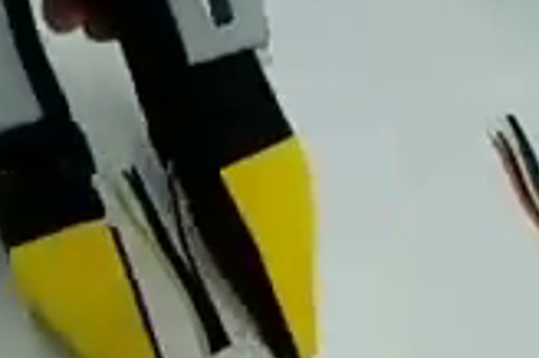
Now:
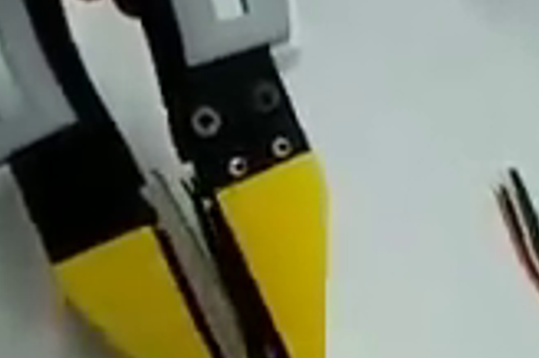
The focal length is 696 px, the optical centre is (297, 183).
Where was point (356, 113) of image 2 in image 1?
[346, 71]
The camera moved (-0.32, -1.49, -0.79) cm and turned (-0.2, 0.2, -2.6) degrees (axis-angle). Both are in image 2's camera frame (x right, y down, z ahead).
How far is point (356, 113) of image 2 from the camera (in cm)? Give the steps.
In image 1: (346, 71)
Lens distortion: small
With the camera's turn undone = (346, 71) rotated by (0.2, -0.2, 2.6) degrees = (349, 71)
Parallax in y = 71 - 113 = -42 px
Pixels from centre = 71 - 183 = -112 px
Depth = (focal length * move down - pixels from centre * move ahead) / parallax = (696 * (-1.49) - (-112) * (-0.79)) / (-42) = (-1037.04 - 88.48) / (-42) = -1125.52 / (-42) = 26.8 cm
